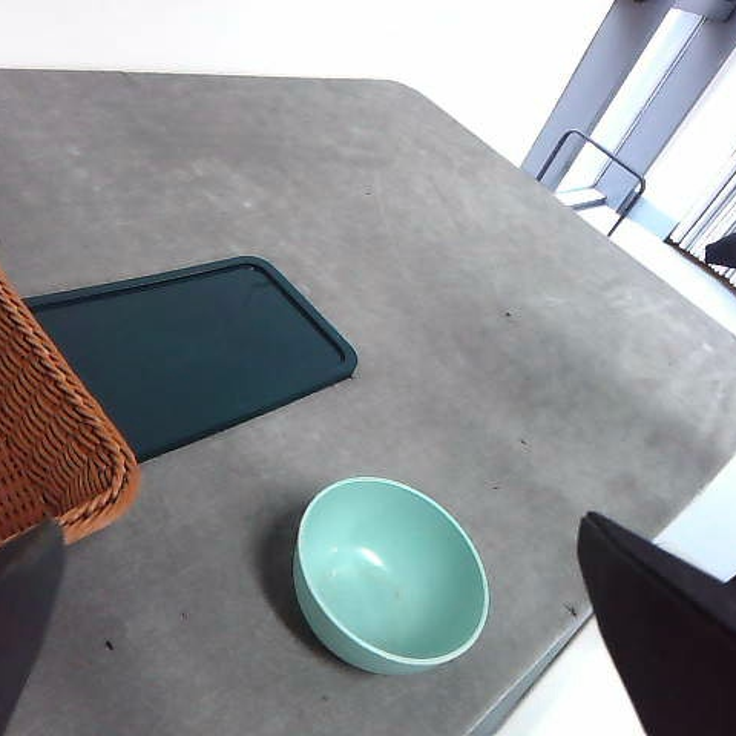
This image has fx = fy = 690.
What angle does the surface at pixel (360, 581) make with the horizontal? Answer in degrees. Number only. 7
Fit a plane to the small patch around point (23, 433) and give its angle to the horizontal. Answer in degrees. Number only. 66
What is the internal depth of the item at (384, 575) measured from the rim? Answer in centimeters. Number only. 4.8
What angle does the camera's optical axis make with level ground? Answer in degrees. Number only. 38
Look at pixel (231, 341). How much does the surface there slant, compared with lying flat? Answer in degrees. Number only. 1
